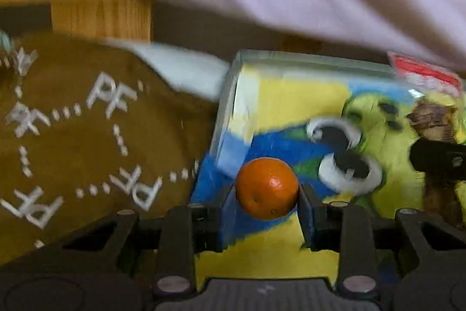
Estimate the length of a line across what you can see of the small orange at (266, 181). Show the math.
Actual span ≈ 2.9 cm
Edges: (266, 157), (266, 220)
Span in the image = 220 − 157 = 63 px
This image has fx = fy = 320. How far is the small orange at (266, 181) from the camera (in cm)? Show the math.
Depth = focal length × actual span ÷ span in the image = 320 × 2.9 ÷ 63 = 14.7 cm
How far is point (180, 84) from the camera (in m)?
0.277
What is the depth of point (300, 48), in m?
0.339
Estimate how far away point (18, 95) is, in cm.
18.1
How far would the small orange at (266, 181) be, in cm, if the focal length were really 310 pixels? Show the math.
Depth = focal length × actual span ÷ span in the image = 310 × 2.9 ÷ 63 = 14.3 cm
